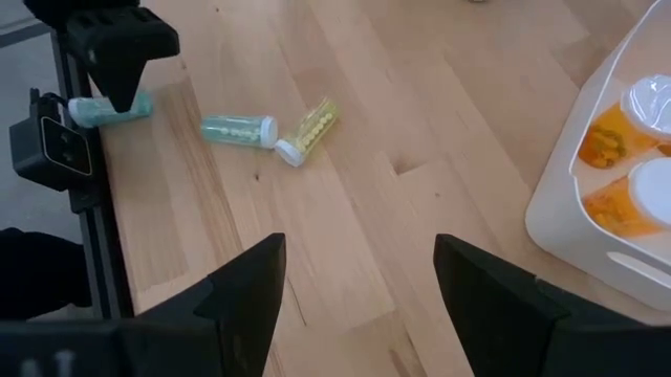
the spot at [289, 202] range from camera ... 28.8 cm
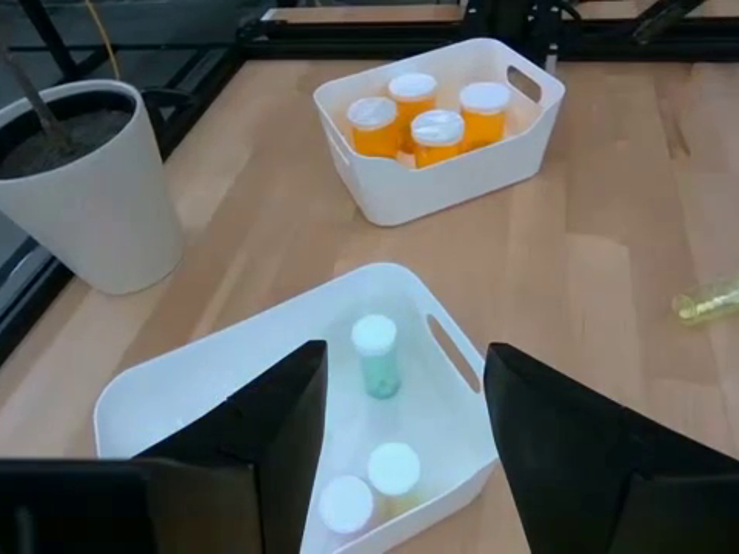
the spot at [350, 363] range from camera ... 35.8 cm
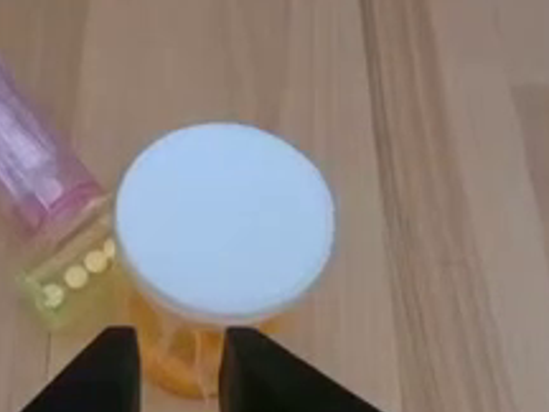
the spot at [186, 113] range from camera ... 26.4 cm
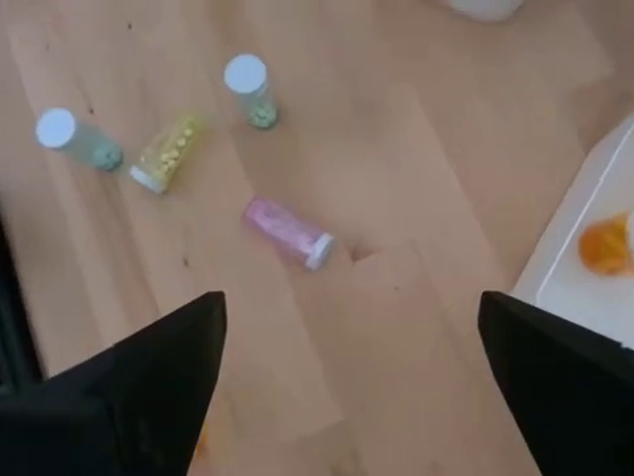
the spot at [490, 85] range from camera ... 31.8 cm
